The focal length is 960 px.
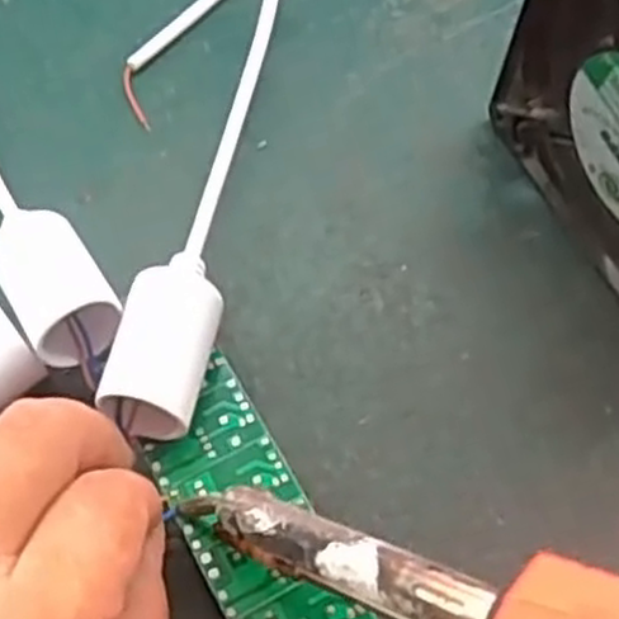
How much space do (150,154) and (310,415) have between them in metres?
0.112

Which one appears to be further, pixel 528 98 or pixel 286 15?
pixel 286 15

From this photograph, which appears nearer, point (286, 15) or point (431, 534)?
point (431, 534)

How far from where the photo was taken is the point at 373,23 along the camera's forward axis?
0.374m

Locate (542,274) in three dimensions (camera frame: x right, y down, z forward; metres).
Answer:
(0.078, -0.012, 0.334)

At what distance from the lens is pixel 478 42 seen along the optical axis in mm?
373

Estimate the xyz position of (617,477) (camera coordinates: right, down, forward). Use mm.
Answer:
(93, 51, 307)

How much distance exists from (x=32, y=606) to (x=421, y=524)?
129mm

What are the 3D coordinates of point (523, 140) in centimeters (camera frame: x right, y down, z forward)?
(7.4, -5.9, 34.1)

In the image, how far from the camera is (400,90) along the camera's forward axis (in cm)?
36.2

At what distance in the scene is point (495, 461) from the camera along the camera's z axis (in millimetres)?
306

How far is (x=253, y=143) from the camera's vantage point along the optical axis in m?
0.348

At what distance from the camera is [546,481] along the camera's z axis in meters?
0.304

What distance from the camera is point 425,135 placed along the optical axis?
0.355 meters

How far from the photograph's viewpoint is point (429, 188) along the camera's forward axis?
346 mm

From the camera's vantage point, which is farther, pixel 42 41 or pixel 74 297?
pixel 42 41

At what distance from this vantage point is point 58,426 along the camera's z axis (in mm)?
234

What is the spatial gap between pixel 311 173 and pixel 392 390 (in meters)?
0.085

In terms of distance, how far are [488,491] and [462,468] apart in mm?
10

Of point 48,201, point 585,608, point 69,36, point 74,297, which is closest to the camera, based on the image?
point 585,608

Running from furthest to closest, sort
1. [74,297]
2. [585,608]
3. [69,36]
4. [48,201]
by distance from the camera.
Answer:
[69,36], [48,201], [74,297], [585,608]

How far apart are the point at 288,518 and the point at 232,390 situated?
0.215 feet
